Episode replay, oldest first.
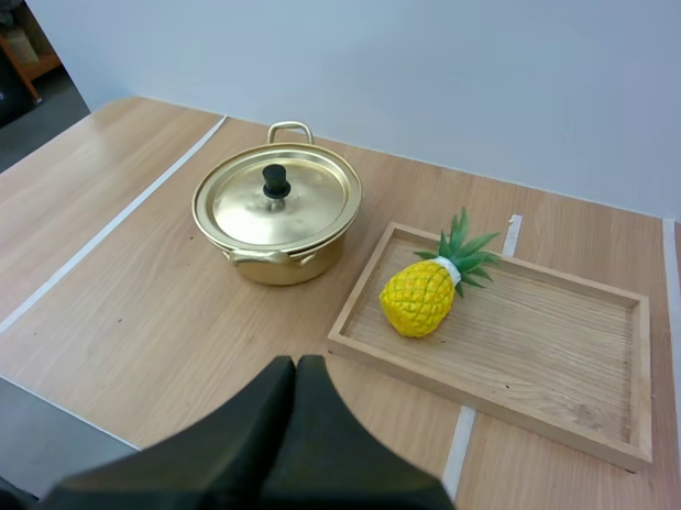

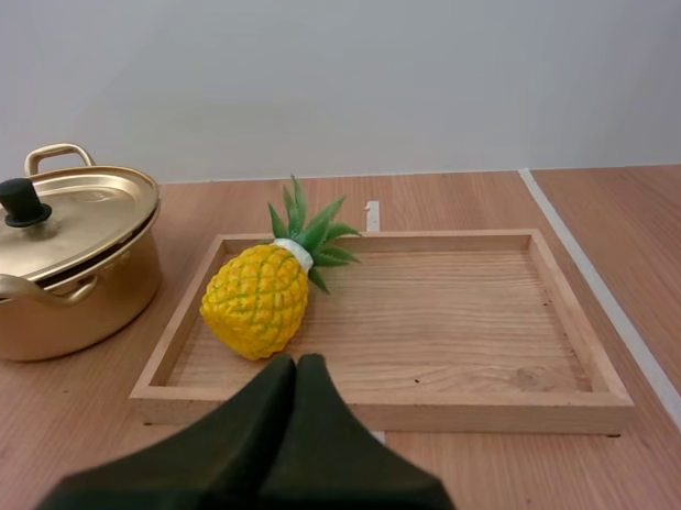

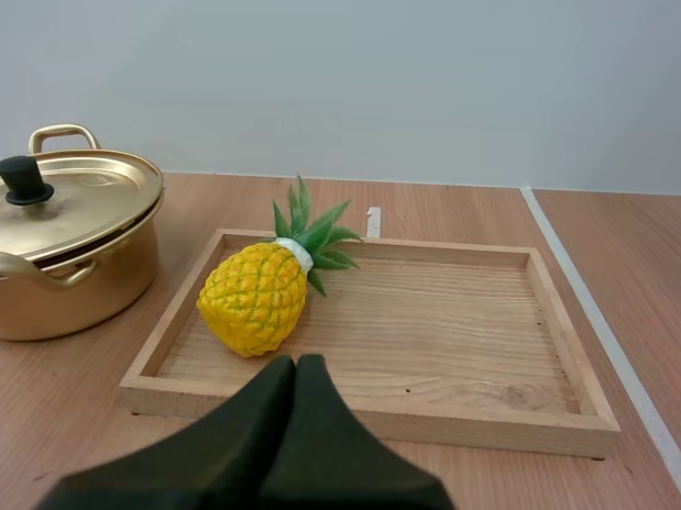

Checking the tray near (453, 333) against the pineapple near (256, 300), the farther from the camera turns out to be the tray.
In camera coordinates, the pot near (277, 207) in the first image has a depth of 42 cm.
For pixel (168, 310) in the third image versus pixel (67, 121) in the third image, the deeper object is pixel (67, 121) in the third image.
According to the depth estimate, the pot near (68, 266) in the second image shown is 24 cm from the camera.
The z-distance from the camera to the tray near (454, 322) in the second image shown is 28 cm.
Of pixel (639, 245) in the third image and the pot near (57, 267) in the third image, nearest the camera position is the pot near (57, 267) in the third image.
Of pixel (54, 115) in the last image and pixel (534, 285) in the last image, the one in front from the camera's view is pixel (534, 285) in the last image.
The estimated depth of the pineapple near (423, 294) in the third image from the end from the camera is 36 cm.
